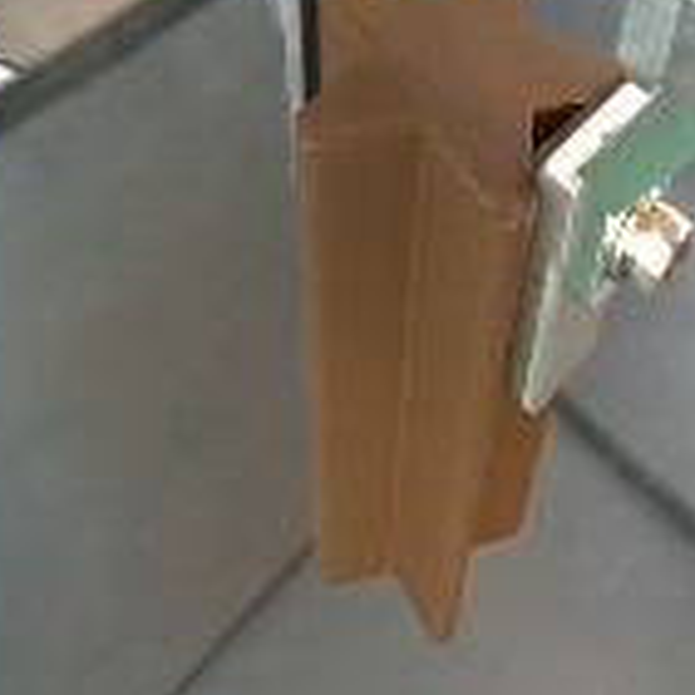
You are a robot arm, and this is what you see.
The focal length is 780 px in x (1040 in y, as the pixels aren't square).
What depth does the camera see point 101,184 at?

14.4 inches

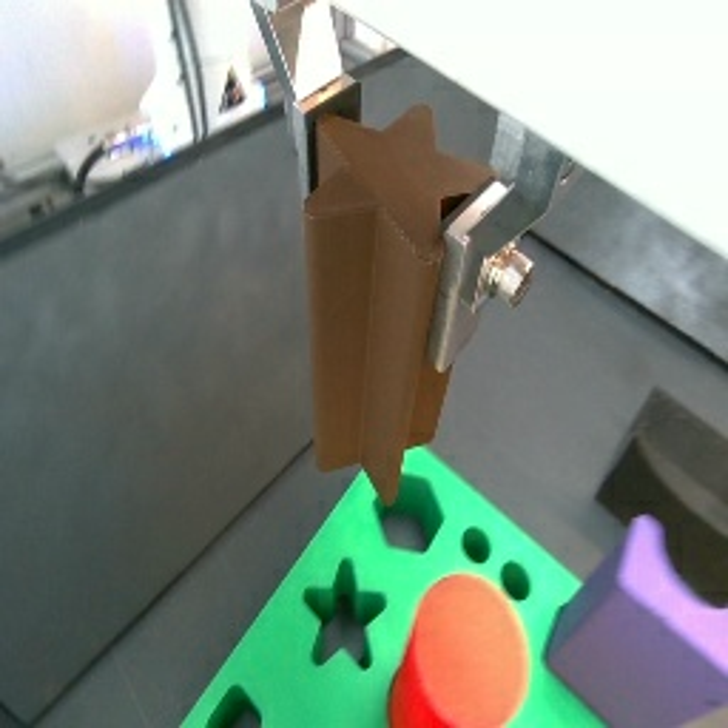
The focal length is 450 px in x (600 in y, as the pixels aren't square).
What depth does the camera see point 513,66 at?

2.9 inches

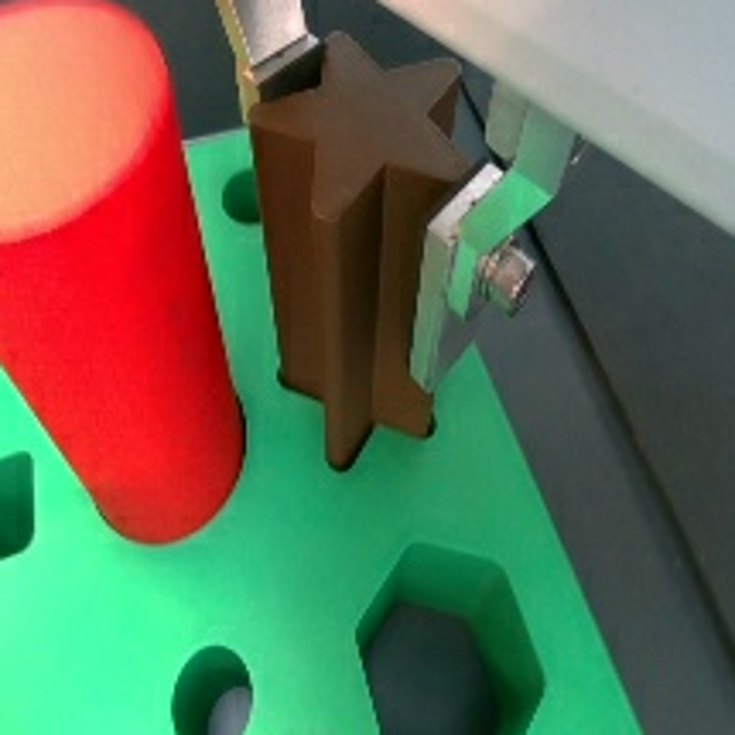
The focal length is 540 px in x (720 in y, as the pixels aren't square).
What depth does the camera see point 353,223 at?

4.6 inches

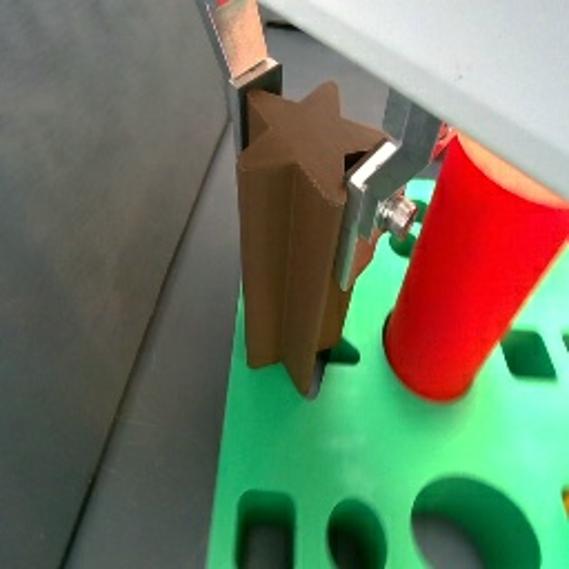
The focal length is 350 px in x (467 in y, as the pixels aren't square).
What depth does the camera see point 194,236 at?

12.3 inches

